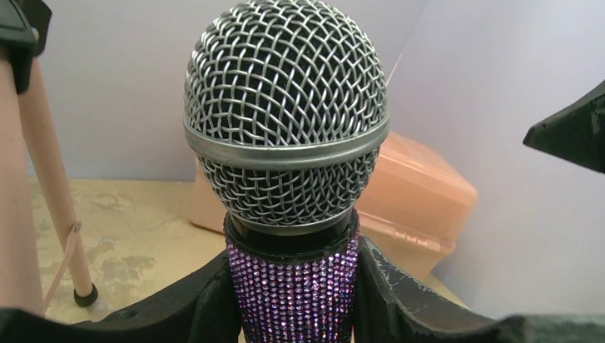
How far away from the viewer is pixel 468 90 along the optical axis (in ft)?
2.33

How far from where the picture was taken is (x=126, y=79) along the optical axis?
1.741 feet

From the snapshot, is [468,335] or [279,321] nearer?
[468,335]

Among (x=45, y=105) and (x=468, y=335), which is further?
(x=45, y=105)

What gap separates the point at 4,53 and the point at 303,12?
9.5 cm

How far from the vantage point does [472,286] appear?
2.219 ft

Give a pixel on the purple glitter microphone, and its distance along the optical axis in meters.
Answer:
(286,113), 0.072 meters

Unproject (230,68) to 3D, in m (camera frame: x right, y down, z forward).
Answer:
(-0.014, -0.020, 0.073)

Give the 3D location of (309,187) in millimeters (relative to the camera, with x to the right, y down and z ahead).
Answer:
(2, 4, 78)

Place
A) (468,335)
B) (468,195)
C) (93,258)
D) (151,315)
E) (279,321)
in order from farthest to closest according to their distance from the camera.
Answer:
(468,195)
(93,258)
(279,321)
(151,315)
(468,335)

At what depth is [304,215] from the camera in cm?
8.4

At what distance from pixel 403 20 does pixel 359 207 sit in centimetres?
49.2

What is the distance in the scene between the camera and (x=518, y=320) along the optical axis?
0.105 feet

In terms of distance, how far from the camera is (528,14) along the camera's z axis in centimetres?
63.3

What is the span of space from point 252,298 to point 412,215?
46.9cm

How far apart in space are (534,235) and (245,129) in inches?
27.11

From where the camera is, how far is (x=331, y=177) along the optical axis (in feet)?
0.26

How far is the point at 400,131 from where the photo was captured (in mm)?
823
